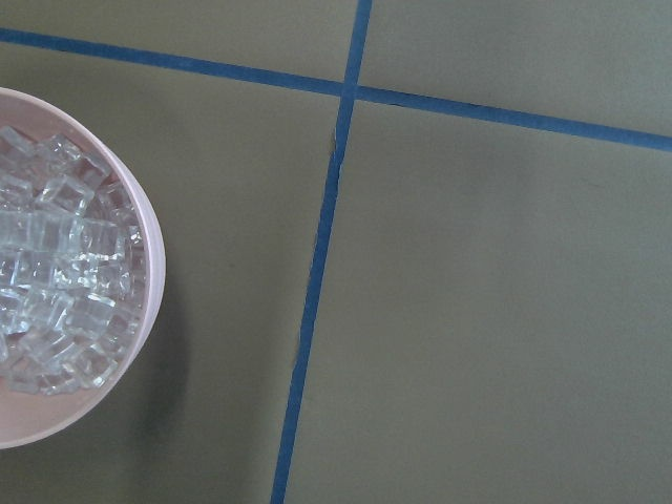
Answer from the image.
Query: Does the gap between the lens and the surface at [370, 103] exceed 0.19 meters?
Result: Yes
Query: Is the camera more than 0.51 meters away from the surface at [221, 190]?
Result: No
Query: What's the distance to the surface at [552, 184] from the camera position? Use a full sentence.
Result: By my estimate, the surface at [552, 184] is 0.349 meters from the camera.
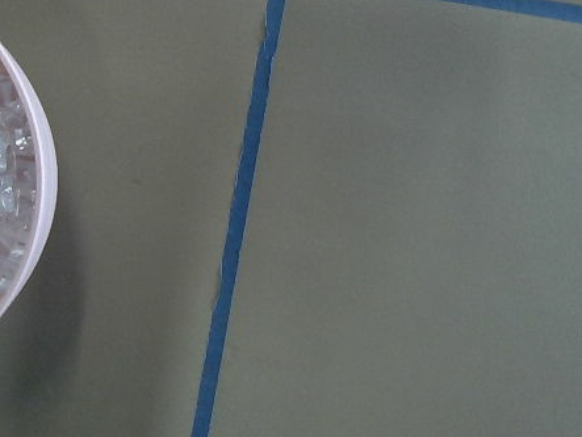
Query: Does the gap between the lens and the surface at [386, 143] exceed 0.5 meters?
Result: No
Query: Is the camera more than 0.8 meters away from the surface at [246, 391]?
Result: No
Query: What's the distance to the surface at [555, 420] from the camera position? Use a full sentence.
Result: By my estimate, the surface at [555, 420] is 0.374 meters from the camera.
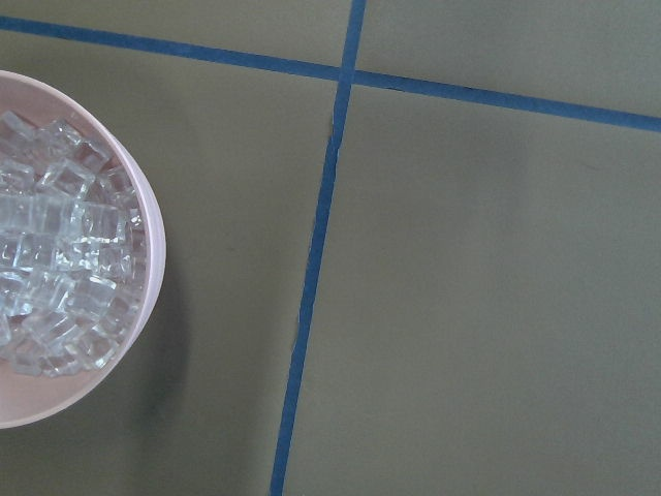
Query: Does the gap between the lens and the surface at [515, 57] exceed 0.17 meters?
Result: Yes
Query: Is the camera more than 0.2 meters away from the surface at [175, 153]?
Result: Yes
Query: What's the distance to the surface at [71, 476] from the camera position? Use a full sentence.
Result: By my estimate, the surface at [71, 476] is 0.365 meters from the camera.
